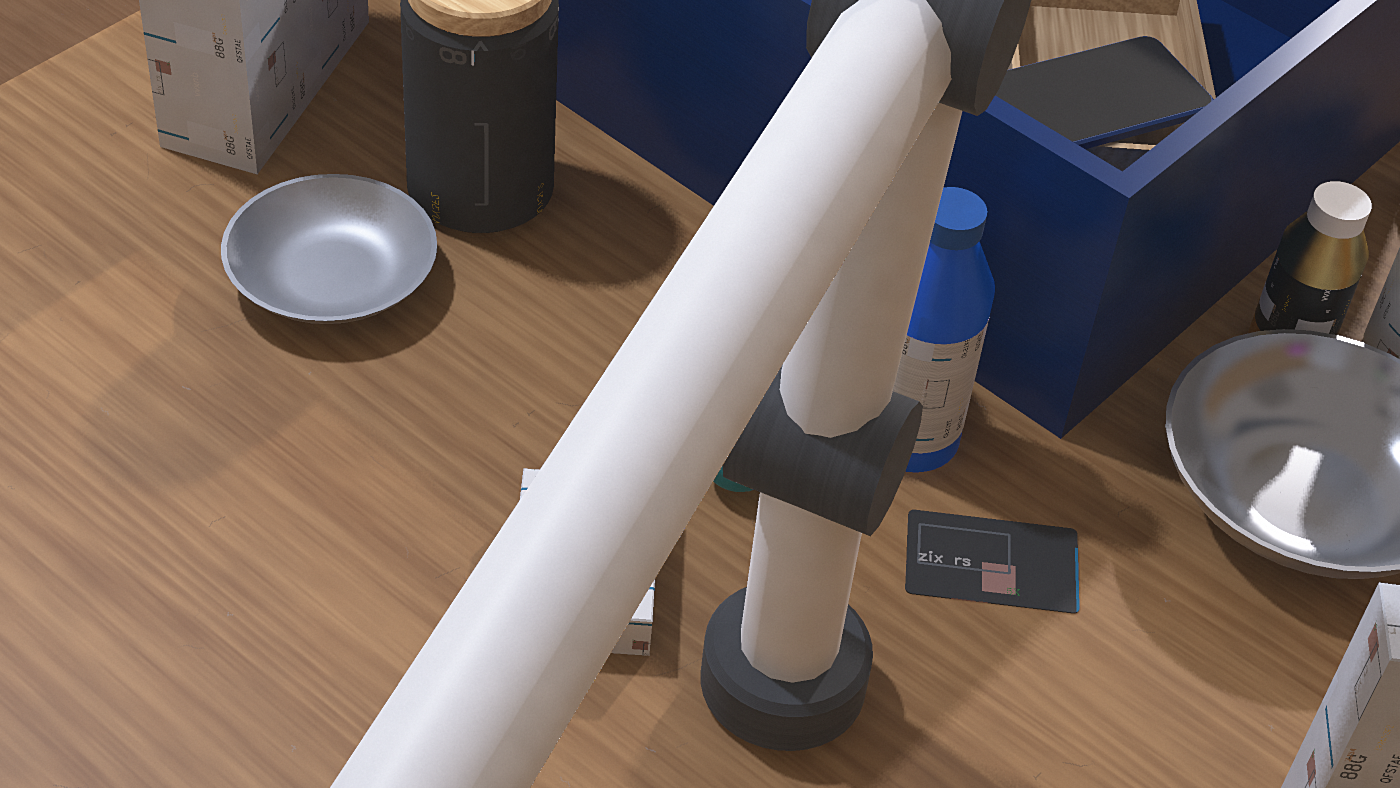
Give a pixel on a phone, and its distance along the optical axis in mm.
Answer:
(1106, 92), 1271 mm

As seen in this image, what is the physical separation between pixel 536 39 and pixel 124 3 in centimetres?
139.1

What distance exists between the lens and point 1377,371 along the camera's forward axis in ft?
3.811

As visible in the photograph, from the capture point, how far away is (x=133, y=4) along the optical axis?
2.400 metres

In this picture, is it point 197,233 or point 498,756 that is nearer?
point 498,756

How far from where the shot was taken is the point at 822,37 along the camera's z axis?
0.776 meters

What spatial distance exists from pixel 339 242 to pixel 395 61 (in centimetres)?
16.6

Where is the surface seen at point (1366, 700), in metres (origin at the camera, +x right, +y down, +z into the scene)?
(0.268, 0.123, 0.883)

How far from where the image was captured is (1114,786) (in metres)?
1.009

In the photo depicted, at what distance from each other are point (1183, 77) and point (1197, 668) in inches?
15.47

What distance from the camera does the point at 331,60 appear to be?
1.311 m

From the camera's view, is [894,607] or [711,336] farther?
[894,607]

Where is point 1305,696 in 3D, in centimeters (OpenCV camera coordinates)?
(29.0, 14.5, 105.2)

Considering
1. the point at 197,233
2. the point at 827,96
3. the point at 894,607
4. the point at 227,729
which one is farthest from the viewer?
the point at 197,233

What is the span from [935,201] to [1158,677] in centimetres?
33.8

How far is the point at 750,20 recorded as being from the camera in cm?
115.4

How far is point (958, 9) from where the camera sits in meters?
0.752

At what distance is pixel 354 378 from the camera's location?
45.26 inches

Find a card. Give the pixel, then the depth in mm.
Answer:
(992, 561), 1094 mm
